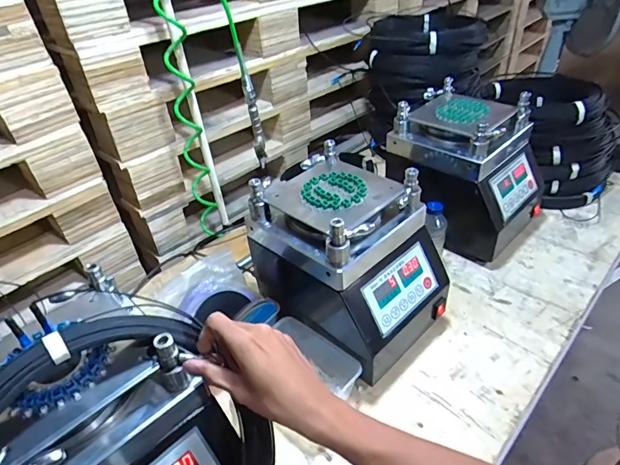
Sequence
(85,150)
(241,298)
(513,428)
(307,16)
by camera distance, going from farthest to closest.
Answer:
(307,16) → (85,150) → (241,298) → (513,428)

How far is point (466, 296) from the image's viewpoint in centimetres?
85.4

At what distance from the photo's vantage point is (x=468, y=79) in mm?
1147

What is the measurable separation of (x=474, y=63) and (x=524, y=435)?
47.31 inches

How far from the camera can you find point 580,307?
2.636 ft

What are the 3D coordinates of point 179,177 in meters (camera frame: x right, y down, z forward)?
(-0.318, -0.133, 1.036)

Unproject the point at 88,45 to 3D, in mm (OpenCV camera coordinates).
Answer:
(-417, -351, 808)

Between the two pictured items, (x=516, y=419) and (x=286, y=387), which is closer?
(x=286, y=387)

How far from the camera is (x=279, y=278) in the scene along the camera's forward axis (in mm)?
789

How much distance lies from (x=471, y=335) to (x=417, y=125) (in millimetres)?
456

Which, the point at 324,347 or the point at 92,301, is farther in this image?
the point at 324,347

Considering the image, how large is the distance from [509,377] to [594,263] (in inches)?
15.61

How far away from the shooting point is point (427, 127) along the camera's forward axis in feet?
2.98

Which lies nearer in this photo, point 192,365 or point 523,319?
point 192,365

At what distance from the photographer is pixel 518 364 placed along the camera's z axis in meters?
0.72

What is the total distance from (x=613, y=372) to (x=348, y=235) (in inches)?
61.73

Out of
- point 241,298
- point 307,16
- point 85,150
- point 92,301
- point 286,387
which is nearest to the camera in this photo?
point 286,387

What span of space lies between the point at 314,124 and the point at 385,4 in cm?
43.2

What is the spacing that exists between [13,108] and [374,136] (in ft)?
3.02

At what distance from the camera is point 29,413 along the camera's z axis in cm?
39.8

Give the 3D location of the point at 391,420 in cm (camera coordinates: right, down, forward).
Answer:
(12.8, 29.5, 65.3)

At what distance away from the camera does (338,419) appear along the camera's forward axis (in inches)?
14.80

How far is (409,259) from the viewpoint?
693 mm
